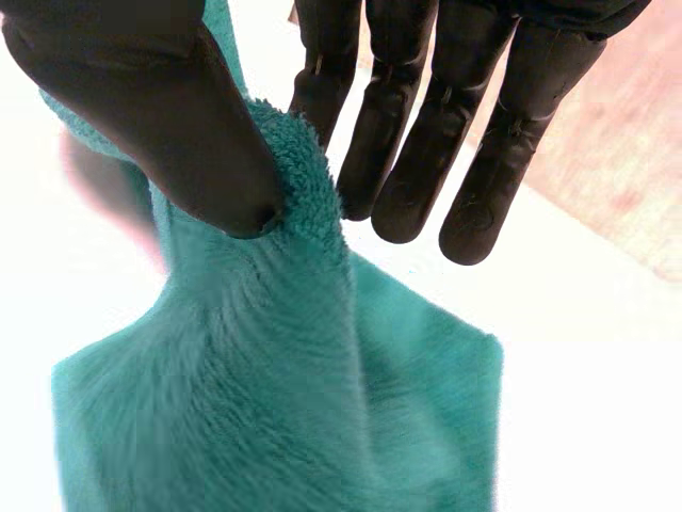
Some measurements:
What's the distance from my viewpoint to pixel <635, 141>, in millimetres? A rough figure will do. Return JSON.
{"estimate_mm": 601}
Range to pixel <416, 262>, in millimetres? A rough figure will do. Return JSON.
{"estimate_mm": 341}
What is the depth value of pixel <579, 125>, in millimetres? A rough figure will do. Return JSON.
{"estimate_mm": 641}
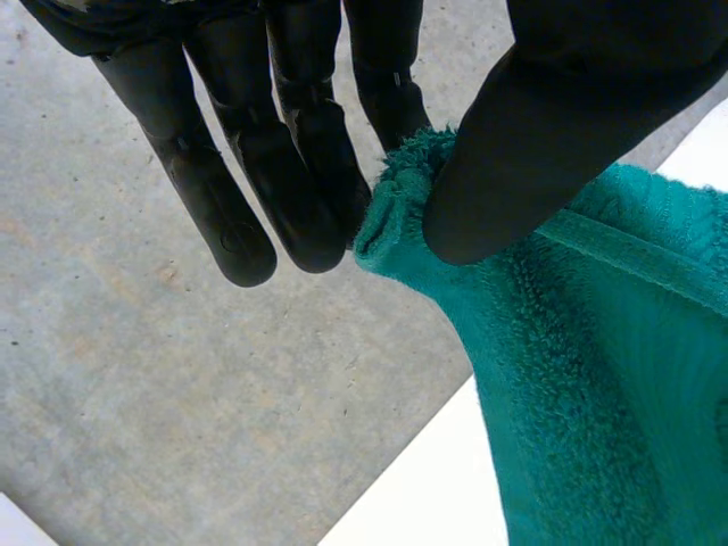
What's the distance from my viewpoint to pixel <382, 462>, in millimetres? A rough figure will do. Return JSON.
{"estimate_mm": 640}
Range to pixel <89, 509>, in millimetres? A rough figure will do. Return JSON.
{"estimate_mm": 564}
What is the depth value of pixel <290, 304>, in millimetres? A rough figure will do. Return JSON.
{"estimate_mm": 634}
